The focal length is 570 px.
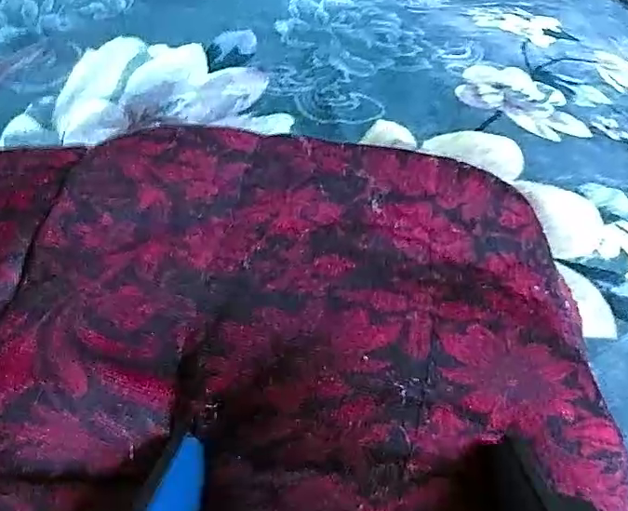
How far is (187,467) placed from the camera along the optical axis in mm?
104

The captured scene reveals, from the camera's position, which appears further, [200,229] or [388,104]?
[388,104]

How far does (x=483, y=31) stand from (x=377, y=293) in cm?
41.5

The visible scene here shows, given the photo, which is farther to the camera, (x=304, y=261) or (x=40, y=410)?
(x=304, y=261)

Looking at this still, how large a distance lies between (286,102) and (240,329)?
0.199 m

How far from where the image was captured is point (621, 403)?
17.8cm

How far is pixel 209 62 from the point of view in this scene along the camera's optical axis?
1.092ft

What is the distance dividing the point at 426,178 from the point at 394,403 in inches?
3.22

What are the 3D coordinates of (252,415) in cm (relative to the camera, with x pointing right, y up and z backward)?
(-1.3, -3.4, -11.9)

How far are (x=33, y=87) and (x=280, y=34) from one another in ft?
0.562

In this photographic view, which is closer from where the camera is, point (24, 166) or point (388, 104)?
point (24, 166)

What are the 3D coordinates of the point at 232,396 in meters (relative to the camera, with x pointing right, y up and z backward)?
(-0.018, -0.031, -0.123)

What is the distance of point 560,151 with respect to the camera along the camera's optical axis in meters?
0.314

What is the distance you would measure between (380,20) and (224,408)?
1.283 feet

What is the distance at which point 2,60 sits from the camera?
0.302 meters

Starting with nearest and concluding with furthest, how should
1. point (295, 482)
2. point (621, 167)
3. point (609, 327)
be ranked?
1. point (295, 482)
2. point (609, 327)
3. point (621, 167)

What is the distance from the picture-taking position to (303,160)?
0.178 m

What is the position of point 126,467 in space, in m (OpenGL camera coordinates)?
(-0.040, -0.044, -0.111)

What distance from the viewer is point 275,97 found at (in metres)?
0.309

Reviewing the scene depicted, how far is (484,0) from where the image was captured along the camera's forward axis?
0.554 m

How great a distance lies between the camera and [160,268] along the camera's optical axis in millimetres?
144

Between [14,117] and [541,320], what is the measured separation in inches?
10.44

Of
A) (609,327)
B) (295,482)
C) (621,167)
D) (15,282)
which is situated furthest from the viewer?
(621,167)
